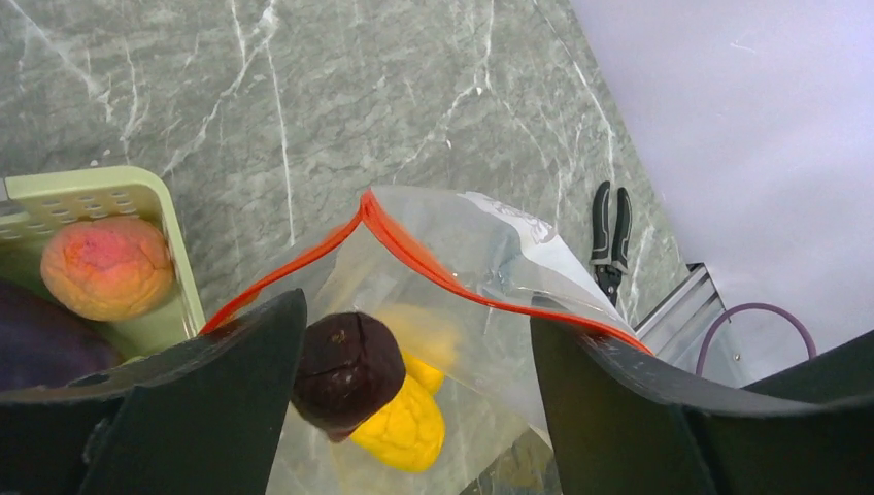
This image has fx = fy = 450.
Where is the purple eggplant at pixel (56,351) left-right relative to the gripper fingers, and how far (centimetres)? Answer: left by 19.4 centimetres
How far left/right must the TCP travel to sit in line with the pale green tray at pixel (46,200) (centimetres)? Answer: left by 18.9 centimetres
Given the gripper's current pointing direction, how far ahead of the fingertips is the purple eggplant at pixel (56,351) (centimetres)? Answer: 2.2 centimetres
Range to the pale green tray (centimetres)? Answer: 21.9 centimetres
